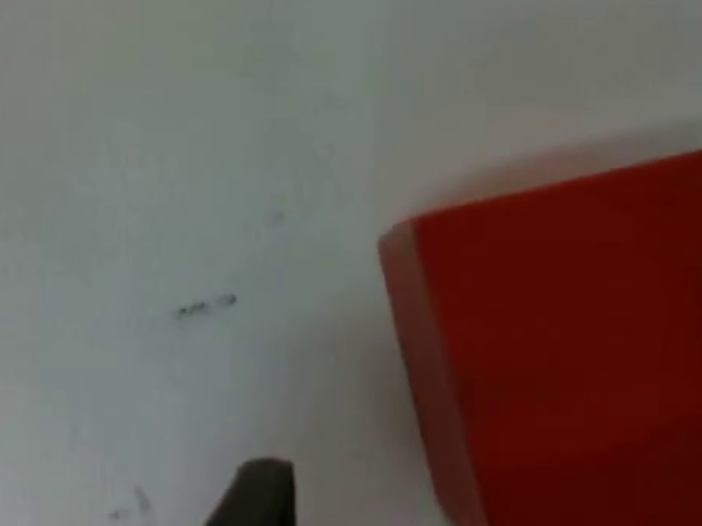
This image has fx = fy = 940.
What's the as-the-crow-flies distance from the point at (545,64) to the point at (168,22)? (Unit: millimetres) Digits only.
69

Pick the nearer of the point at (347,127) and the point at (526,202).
point at (526,202)

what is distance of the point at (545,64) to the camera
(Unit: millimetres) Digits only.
175

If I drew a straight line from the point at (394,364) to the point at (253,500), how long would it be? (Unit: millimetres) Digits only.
74

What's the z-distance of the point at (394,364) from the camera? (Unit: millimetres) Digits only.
170

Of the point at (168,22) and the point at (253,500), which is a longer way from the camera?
point at (168,22)

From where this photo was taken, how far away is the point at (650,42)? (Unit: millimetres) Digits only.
177

